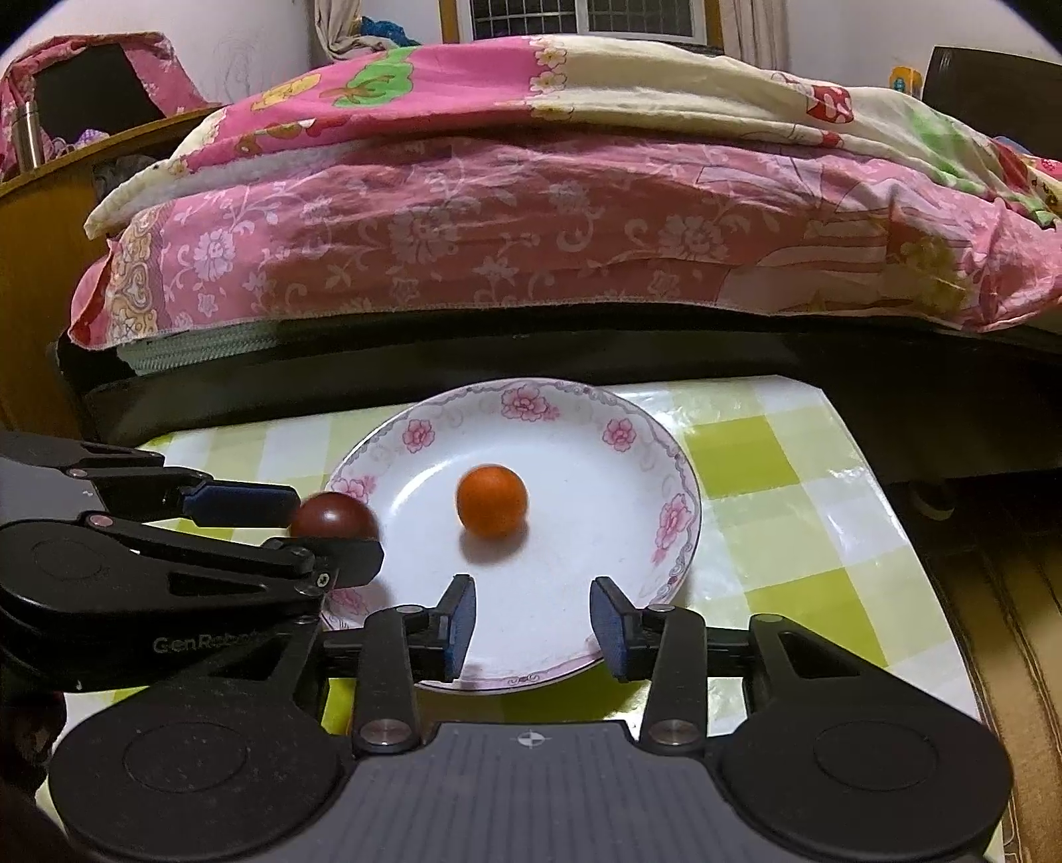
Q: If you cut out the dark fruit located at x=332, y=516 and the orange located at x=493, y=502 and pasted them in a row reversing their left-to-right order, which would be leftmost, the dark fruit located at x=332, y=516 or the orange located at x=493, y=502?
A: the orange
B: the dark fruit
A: A: the orange
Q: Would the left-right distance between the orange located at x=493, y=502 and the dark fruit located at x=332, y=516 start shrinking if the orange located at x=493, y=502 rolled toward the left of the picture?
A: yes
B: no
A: A: yes
